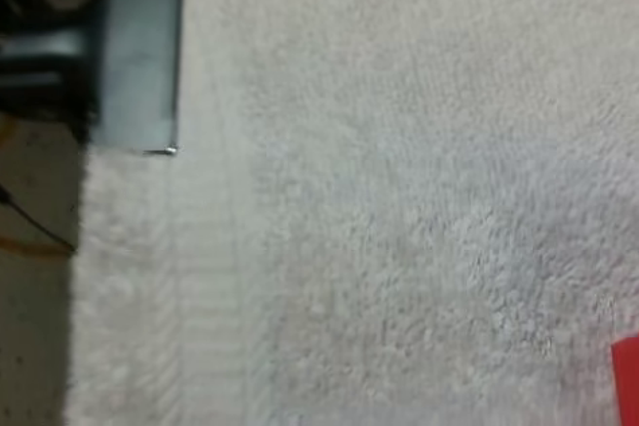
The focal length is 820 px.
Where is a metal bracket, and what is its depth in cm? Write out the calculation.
Position in the image: (132, 67)
Opposite edges: (101, 70), (176, 73)
Span in the image = sqrt((176 - 101)^2 + (73 - 70)^2) = 75 px
True span: about 2.2 cm
Distance = focal length * true span / span in the image = 820 * 2.2 / 75 = 24.1 cm
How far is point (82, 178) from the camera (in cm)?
24.4
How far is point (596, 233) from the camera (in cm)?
23.1
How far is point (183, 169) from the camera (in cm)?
23.9
